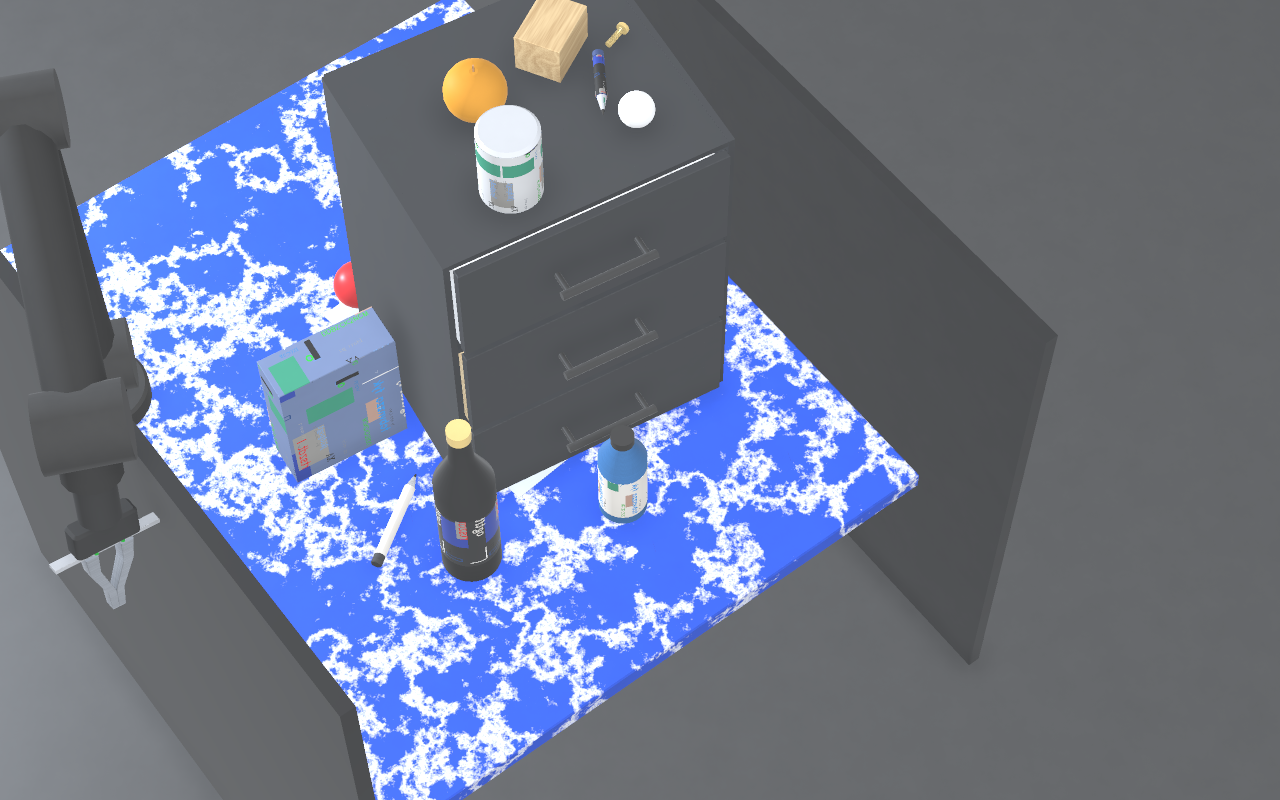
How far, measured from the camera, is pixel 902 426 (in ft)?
12.367

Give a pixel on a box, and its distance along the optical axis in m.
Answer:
(333,394), 3.226 m

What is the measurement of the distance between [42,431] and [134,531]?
0.215 m

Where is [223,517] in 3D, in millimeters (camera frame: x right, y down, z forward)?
(-529, 149, 3312)

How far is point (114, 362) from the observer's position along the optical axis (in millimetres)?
3284

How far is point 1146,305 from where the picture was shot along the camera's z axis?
4.402m

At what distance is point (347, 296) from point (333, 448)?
0.763 feet

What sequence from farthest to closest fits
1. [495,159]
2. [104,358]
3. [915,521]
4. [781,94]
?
[915,521]
[781,94]
[104,358]
[495,159]

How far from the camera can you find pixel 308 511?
3.317 m

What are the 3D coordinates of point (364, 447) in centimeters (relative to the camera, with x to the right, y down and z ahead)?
(-35.5, 6.1, 336.1)

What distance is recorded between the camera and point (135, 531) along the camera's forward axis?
295.4cm

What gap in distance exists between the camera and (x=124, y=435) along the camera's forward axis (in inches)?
110.12

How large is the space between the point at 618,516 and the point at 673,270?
0.355m

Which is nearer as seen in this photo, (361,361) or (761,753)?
(361,361)

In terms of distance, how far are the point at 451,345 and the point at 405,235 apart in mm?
139

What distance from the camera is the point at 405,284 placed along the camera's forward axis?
3103mm

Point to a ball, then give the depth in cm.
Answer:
(636, 109), 296.2 cm

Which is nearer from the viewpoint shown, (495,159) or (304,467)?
(495,159)

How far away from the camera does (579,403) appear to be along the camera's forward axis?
3251 mm
